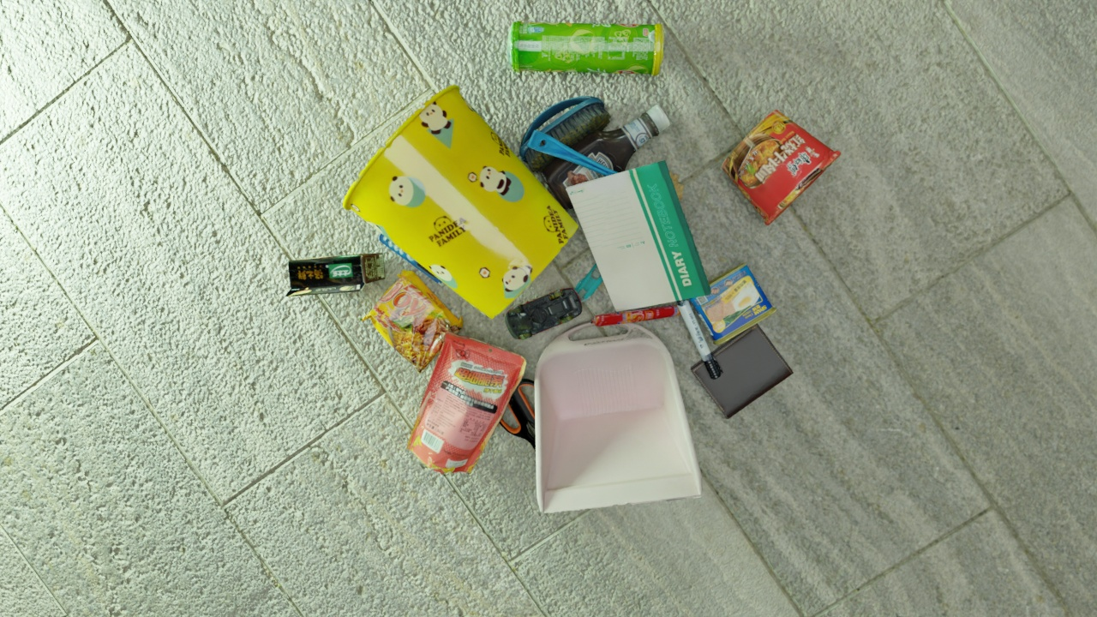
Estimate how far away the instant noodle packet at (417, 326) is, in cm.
119.6
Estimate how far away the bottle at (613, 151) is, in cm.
114.0
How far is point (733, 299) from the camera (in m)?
1.12
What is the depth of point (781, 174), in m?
1.05
